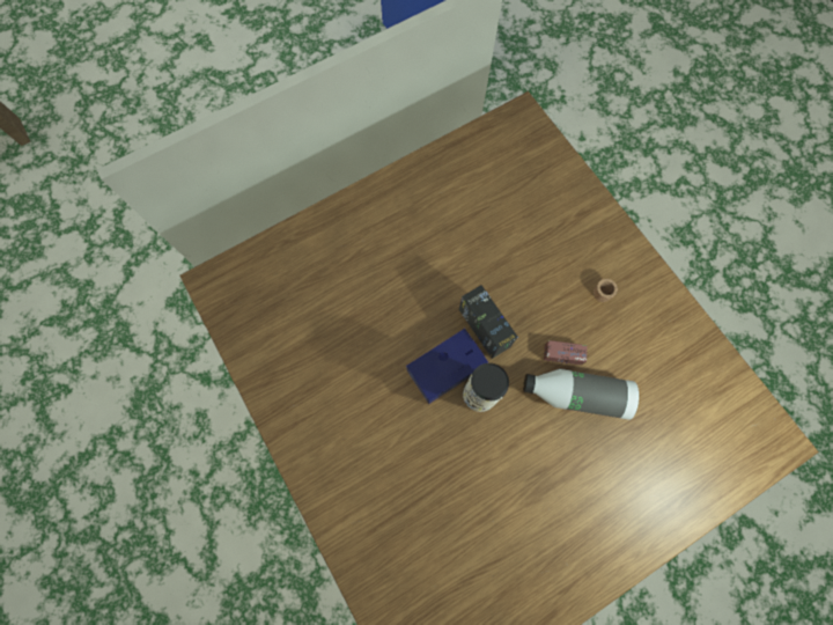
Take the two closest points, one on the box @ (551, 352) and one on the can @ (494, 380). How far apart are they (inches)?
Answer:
3.7 in
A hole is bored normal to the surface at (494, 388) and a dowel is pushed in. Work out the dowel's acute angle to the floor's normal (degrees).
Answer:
0 degrees
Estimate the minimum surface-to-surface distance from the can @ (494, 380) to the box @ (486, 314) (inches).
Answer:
1.5 in
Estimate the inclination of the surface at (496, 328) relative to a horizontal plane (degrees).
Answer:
0 degrees
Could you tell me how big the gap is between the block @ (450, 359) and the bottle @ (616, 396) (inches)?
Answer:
2.4 in
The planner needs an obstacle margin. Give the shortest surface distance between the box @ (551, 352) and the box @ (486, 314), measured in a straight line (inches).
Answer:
2.2 in
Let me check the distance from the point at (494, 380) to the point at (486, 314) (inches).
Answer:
5.1 in
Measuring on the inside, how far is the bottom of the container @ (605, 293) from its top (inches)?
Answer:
1.0 in
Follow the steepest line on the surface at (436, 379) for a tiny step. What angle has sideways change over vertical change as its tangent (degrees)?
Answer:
90 degrees
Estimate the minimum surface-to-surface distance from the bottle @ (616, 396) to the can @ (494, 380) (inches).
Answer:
1.6 in
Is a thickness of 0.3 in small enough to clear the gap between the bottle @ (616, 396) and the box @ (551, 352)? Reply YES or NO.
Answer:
YES
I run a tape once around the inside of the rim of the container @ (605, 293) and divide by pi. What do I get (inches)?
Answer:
1.0 in
